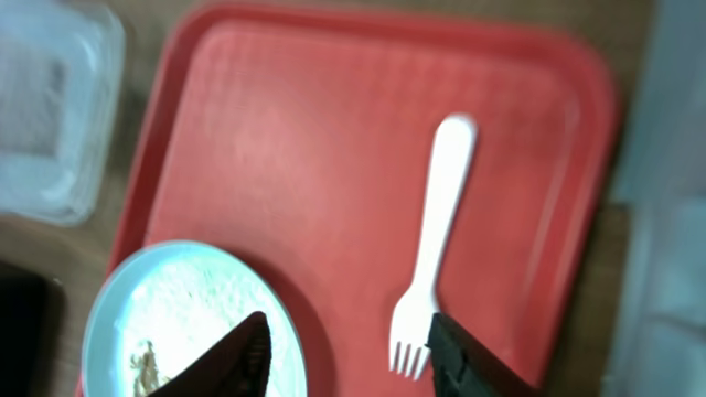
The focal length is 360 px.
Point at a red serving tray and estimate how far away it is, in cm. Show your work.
Pixel: (305, 95)
Edges: (141, 144), (580, 250)
Apparent size = √((580 - 141)² + (250 - 144)²) = 452 px
Actual size ≈ 30.7 cm
Depth = focal length × actual size / apparent size = 360 × 30.7 / 452 = 24.5 cm
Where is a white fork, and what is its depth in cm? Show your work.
Pixel: (455, 139)
Edges: (403, 369), (458, 115)
Apparent size = √((458 - 403)² + (369 - 115)²) = 260 px
Actual size ≈ 15.9 cm
Depth = focal length × actual size / apparent size = 360 × 15.9 / 260 = 22.0 cm
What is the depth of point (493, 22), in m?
0.22
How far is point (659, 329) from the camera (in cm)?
14.5
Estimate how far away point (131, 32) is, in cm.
30.9
